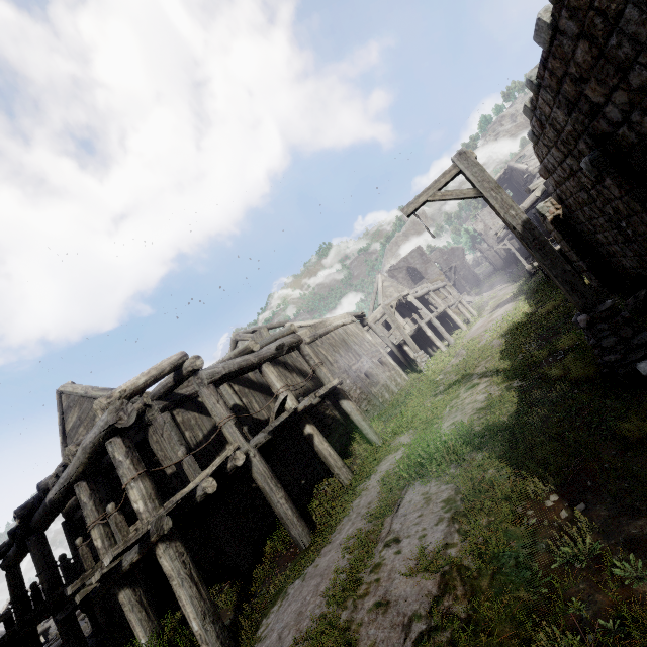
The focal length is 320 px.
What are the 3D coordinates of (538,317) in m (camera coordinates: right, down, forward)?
(8.93, -0.23, 13.45)

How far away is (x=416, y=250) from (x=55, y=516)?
44.6m

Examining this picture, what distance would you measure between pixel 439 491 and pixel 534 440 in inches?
69.1

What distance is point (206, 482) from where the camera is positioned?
6.48 metres

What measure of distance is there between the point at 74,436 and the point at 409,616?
46.5ft

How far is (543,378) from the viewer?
749 centimetres

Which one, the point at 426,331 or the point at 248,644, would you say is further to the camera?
the point at 426,331

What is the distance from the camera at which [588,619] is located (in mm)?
2672

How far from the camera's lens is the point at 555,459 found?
468 centimetres

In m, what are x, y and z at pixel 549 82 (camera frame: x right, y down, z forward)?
(4.16, -4.44, 5.95)

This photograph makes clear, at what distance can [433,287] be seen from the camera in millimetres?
31547

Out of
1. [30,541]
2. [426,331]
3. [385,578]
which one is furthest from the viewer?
[426,331]

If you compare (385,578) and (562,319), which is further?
(562,319)

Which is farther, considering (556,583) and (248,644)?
(248,644)

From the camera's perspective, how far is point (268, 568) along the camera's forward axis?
735 cm

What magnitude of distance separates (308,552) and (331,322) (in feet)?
44.7

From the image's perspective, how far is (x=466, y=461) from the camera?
5.71 m

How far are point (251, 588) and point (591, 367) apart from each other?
8239 mm

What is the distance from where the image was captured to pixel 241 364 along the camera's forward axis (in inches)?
374

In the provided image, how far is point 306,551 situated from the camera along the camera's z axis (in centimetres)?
689

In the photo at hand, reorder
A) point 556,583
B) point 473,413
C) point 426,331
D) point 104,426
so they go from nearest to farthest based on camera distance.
point 556,583
point 104,426
point 473,413
point 426,331

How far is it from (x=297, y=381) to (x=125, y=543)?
356 inches

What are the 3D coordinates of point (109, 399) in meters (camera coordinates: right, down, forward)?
(-4.51, 1.61, 6.83)
